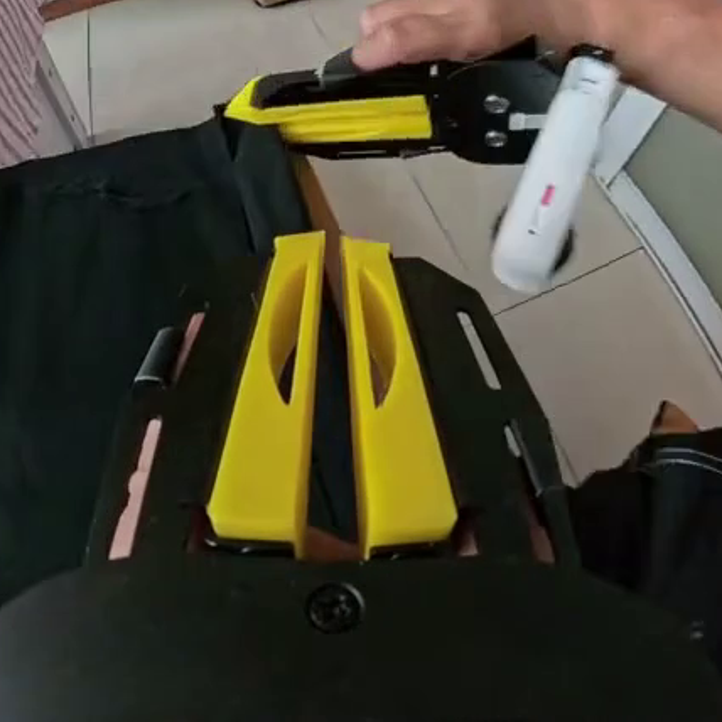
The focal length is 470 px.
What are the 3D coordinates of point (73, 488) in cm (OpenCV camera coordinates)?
(-16.8, 8.5, 25.4)

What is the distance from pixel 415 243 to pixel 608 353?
1.939 ft

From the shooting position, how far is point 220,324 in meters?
0.093

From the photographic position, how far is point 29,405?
26.2 cm

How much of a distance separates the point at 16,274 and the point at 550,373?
112.0cm

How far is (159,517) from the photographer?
0.066m

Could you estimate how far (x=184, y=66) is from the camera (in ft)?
4.402

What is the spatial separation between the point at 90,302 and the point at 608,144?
1.470m

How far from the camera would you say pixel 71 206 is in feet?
1.020

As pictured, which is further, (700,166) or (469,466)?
(700,166)

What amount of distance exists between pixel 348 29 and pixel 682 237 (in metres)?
1.395

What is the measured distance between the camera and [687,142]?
1035 mm

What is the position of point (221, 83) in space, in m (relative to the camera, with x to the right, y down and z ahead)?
(-0.460, -0.902, 1.335)

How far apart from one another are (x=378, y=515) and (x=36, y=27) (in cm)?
117.5

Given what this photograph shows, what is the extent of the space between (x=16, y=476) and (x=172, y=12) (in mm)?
1942

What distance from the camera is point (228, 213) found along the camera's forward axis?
31.9 centimetres

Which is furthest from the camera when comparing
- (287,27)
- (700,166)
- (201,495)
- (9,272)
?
(287,27)

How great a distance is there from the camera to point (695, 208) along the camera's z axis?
3.663 feet

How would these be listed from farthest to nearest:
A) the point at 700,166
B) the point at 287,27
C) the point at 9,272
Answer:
1. the point at 287,27
2. the point at 700,166
3. the point at 9,272

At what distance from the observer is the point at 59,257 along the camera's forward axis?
297 millimetres

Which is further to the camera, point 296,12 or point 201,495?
point 296,12

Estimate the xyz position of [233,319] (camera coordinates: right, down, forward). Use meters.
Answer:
(-0.026, -0.008, 0.094)
